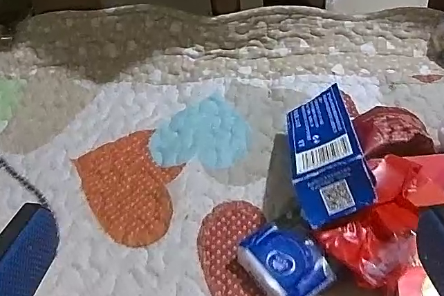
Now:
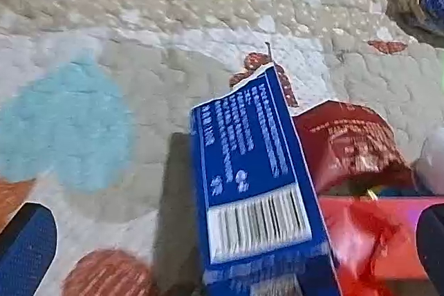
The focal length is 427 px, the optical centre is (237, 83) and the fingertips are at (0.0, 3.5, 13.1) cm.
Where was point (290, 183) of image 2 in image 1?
[342, 134]
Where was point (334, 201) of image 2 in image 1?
[377, 159]
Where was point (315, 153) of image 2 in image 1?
[364, 131]
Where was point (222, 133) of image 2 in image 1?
[305, 120]
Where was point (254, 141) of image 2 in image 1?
[323, 120]
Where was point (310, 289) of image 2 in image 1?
[355, 189]
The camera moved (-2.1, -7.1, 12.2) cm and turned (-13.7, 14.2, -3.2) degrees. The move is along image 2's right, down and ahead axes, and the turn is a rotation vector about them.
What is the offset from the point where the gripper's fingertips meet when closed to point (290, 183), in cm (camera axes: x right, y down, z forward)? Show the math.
Same point in image 1: (342, 134)
Lens distortion: small
With the camera's turn undone = (342, 134) rotated by (13.7, -14.2, 3.2) degrees = (234, 34)
Disparity in y = 34 - 183 = -149 px
Pixels from centre = 34 - 83 = -49 px
Depth = (focal length * move down - pixels from centre * move ahead) / disparity = (427 * (-7.1) - (-49) * 12.2) / (-149) = (-3031.7 - (-597.8)) / (-149) = -2433.9 / (-149) = 16.3 cm
Right of the camera = (x - centre x) * depth / focal length = (290 - 237) * 16.3 / 427 = 2.0 cm
Down from the camera = (y - centre y) * depth / focal length = (183 - 83) * 16.3 / 427 = 3.8 cm
Offset = (right, down, depth) - fingertips = (2.0, 3.8, 16.3) - (0.0, 3.5, 13.1) = (2.0, 0.3, 3.2) cm
Between the fingers? no
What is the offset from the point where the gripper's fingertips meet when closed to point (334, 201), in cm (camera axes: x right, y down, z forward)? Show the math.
Same point in image 1: (377, 159)
Lens distortion: small
With the camera's turn undone = (377, 159) rotated by (13.7, -14.2, 3.2) degrees = (264, 59)
Disparity in y = 59 - 201 = -142 px
Pixels from centre = 59 - 83 = -24 px
Depth = (focal length * move down - pixels from centre * move ahead) / disparity = (427 * (-7.1) - (-24) * 12.2) / (-142) = (-3031.7 - (-292.8)) / (-142) = -2738.9 / (-142) = 19.3 cm
Right of the camera: about 4.6 cm
Down from the camera: about 5.6 cm
Offset = (right, down, depth) - fingertips = (4.6, 5.6, 19.3) - (0.0, 3.5, 13.1) = (4.6, 2.1, 6.2) cm
Between the fingers? no
